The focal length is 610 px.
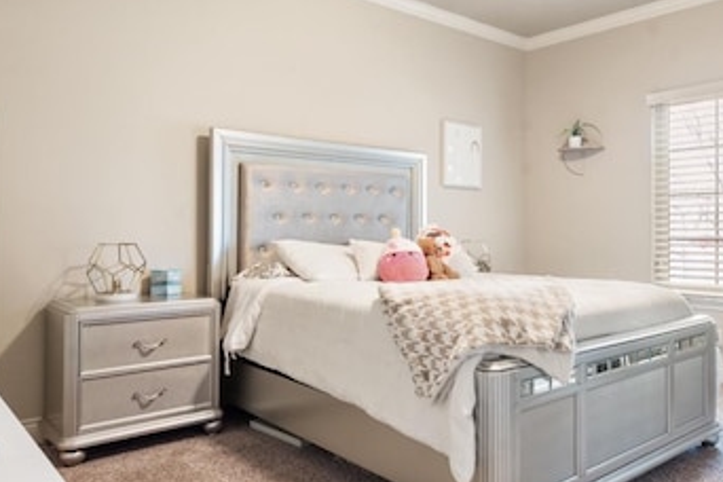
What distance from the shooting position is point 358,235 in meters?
4.09

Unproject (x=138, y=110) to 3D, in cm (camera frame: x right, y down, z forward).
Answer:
(-119, -71, 356)

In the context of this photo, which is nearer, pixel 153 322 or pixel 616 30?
pixel 153 322

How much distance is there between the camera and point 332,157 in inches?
161

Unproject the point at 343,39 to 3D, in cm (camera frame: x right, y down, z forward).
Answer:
(-10, -140, 431)

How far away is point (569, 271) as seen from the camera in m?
4.95

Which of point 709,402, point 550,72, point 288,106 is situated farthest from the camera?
point 550,72

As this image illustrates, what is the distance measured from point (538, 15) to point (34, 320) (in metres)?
3.98

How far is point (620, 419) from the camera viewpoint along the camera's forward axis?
2.30 metres

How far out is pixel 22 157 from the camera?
325cm

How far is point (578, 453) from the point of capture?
2.13m

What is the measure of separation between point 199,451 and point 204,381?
0.35 metres

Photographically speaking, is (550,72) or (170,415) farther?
(550,72)

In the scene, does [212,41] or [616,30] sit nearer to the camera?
[212,41]

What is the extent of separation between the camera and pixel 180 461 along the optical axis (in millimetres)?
2962

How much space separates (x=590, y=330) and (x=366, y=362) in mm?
873

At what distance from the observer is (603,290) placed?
2.62m

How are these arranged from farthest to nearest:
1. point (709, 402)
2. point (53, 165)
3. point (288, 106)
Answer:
point (288, 106) → point (53, 165) → point (709, 402)

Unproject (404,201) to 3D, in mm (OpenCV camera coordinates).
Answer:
(334, -279, 4386)

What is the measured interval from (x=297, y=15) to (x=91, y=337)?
235 cm

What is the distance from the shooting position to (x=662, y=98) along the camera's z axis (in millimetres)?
4242

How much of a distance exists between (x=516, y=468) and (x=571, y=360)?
39 centimetres

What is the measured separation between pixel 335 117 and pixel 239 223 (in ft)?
3.49
